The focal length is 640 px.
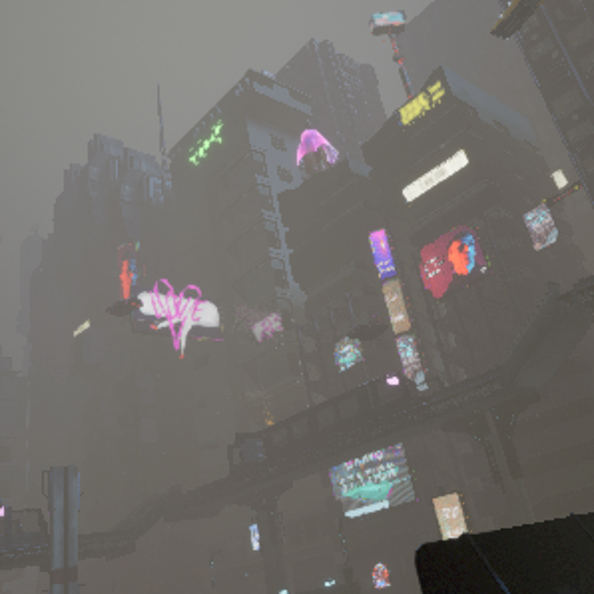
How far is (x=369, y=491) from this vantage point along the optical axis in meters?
61.5

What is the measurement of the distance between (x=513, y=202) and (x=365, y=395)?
2363 cm

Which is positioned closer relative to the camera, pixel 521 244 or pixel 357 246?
pixel 521 244

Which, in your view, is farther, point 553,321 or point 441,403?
point 441,403

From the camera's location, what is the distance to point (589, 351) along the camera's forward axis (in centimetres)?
5169

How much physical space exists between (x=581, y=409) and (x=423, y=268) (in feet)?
57.6

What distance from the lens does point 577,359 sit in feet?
166

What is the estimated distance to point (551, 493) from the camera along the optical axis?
160ft

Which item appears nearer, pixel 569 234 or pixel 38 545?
pixel 38 545

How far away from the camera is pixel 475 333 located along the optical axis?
186ft

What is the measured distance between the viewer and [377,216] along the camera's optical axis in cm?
6927

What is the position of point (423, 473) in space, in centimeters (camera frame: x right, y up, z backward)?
(1144, -1550, -5884)

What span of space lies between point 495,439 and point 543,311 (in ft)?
31.8

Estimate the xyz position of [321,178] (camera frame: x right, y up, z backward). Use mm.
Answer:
(2964, 14014, -72841)

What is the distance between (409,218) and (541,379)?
27.6 m

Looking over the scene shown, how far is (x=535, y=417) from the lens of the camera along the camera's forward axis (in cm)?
5187

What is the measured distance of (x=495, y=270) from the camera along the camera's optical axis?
55678 mm

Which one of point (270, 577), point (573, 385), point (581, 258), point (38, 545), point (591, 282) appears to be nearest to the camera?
point (591, 282)

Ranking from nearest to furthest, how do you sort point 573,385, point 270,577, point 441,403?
point 441,403, point 573,385, point 270,577

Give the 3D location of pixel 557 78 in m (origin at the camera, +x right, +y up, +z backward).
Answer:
(21.50, 18.14, -50.81)

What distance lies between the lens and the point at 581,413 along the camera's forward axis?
49.2m

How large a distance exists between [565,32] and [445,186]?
16731 millimetres

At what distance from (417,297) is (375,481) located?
2197cm
